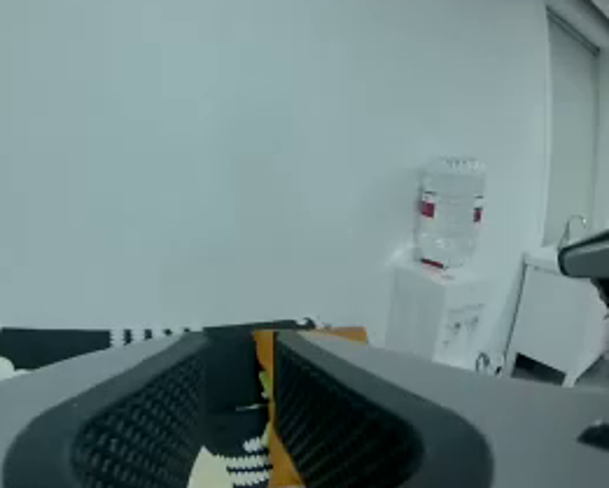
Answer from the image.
distance camera to the surface at 246,1 (inches): 40
sensor-to-surface at 313,185 distance (inches): 52
the surface at 374,258 z-depth (inches): 60
the surface at 101,3 z-depth (inches): 32
camera depth of the surface at 470,276 (inches): 57
depth reading for the surface at 220,253 (inches): 47
lens-to-surface at 246,162 distance (inches): 46
d(the surface at 470,276, the surface at 220,253) (inches): 39
